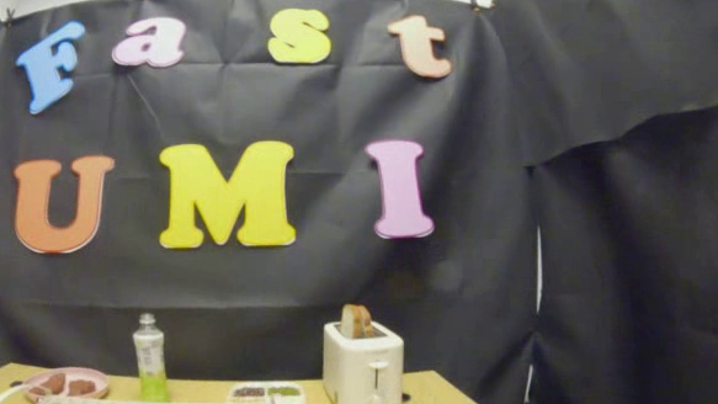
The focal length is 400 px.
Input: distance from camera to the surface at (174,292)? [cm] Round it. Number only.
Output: 88
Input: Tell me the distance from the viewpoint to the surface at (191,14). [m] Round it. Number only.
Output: 1.03
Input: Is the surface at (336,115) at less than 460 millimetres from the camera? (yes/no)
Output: No.
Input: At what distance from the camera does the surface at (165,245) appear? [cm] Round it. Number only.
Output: 90
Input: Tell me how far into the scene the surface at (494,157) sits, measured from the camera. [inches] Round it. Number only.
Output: 45
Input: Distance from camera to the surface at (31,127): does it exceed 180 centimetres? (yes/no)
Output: No.
